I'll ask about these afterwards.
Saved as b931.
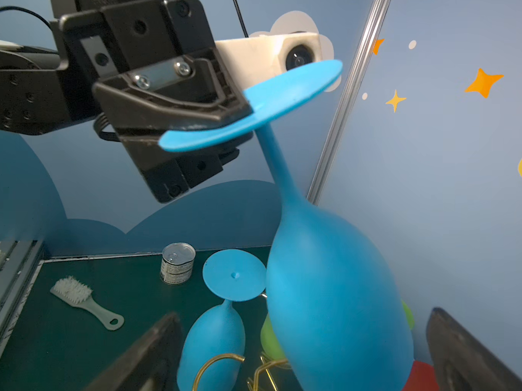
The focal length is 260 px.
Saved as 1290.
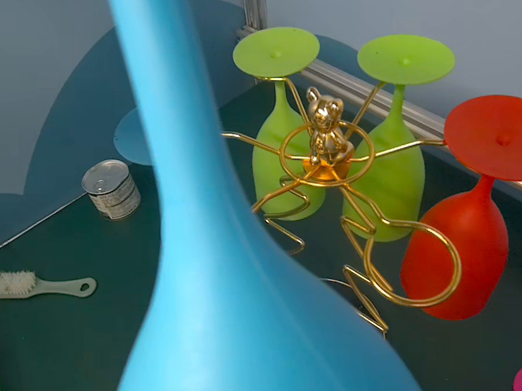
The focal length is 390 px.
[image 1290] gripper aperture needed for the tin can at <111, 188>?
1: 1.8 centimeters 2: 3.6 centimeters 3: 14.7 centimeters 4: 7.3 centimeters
4
